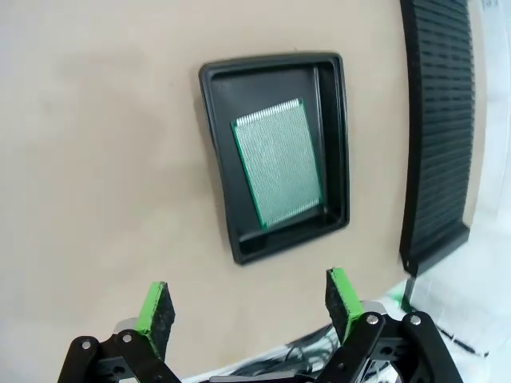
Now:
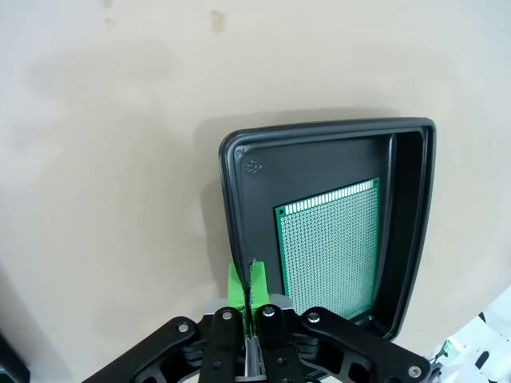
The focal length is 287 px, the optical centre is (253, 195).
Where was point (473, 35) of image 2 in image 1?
[171, 21]
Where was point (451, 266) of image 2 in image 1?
[215, 266]
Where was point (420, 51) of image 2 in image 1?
[72, 77]
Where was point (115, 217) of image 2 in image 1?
out of view
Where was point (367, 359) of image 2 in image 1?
on the gripper
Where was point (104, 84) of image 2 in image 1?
out of view
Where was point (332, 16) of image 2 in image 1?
out of view
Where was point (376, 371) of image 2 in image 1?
on the gripper
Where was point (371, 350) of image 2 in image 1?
on the gripper
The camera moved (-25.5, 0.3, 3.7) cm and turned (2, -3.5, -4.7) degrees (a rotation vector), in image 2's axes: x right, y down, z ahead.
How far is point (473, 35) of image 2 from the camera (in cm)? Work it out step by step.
In image 1: (171, 21)
Lens distortion: too large to triangulate
Depth ≈ 18.2 cm
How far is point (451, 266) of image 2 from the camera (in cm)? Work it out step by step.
In image 1: (215, 266)
Lens distortion: too large to triangulate
Depth ≈ 26.6 cm
